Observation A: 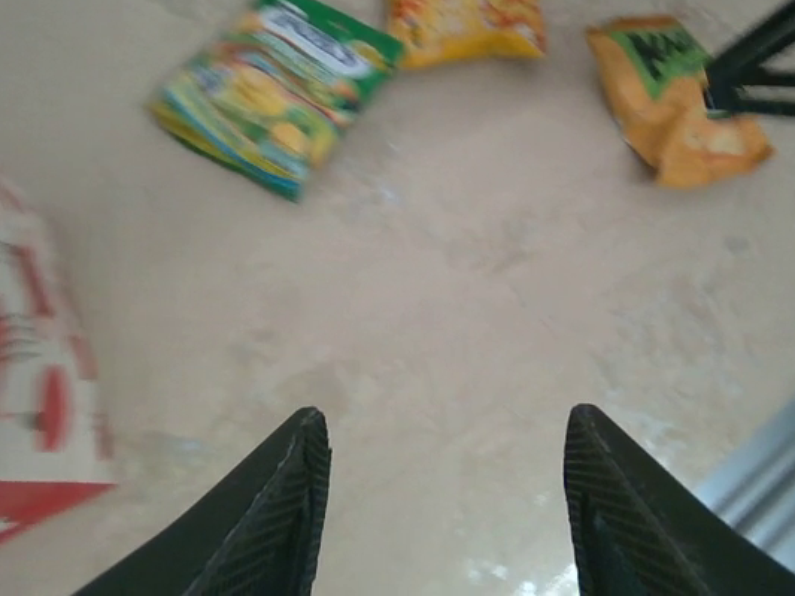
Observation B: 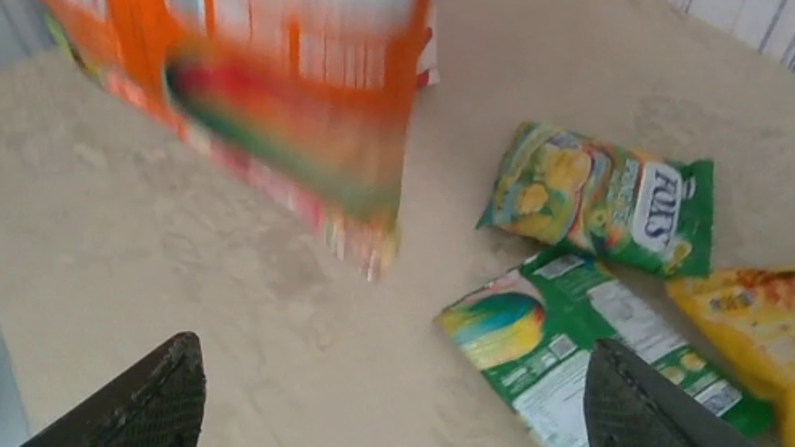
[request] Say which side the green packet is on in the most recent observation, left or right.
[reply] Right
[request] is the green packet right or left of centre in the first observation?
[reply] Left
